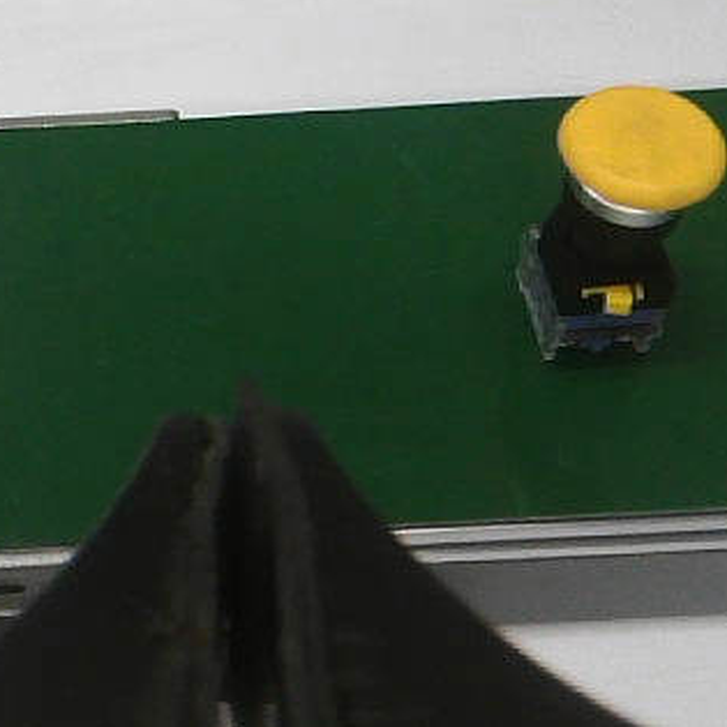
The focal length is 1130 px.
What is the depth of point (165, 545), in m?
0.083
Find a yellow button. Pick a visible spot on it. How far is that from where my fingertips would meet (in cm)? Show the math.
Where the fingertips would meet: pixel (224, 553), depth ≈ 11.6 cm
Yellow button: pixel (638, 144), depth ≈ 27.0 cm
Ahead = object depth − fingertip depth = 27.0 − 11.6 = 15.4 cm
Right of the fingertips ≈ 9.7 cm
Down from the fingertips ≈ -5.3 cm
Total distance = √(ahead² + right² + down²) = √(15.4² + 9.7² + (-5.3)²) = 19.0 cm
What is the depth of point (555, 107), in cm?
37.8
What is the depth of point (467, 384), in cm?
31.3
